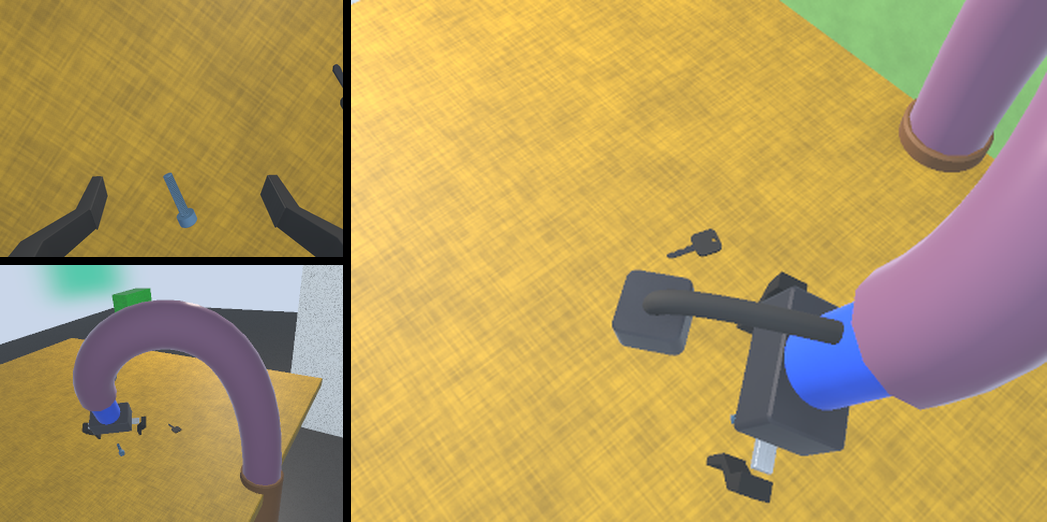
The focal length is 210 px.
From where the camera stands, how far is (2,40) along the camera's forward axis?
0.158 metres

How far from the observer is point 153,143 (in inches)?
6.71

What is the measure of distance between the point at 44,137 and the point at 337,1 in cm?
25.6

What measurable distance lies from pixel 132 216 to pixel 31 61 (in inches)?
5.79

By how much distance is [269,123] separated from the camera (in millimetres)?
173

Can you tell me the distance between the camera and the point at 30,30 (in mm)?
158

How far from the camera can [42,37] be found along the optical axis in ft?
0.520

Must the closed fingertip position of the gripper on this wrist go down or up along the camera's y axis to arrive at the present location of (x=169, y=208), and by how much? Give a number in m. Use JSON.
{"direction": "down", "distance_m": 0.030}

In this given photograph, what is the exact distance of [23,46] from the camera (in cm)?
15.9

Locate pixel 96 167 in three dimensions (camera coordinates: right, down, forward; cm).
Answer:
(-6.1, 3.2, 17.1)

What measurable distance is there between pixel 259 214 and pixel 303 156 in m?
0.062

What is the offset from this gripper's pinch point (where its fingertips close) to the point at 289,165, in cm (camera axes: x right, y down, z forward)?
(9.2, -0.6, 4.2)

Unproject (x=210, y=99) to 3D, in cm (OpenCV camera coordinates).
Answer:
(3.1, -2.4, 16.9)

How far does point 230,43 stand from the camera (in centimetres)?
16.5

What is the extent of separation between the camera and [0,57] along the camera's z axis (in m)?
0.159

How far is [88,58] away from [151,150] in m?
0.087

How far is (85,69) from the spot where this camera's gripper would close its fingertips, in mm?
115

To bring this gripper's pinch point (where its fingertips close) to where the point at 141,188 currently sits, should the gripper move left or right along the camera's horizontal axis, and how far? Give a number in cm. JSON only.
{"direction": "left", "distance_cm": 3.4}

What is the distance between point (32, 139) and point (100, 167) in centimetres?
5.8

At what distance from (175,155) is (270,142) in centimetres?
8.0

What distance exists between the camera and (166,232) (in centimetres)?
17.9

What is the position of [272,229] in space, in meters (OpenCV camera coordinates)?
(0.088, 0.088, 0.183)
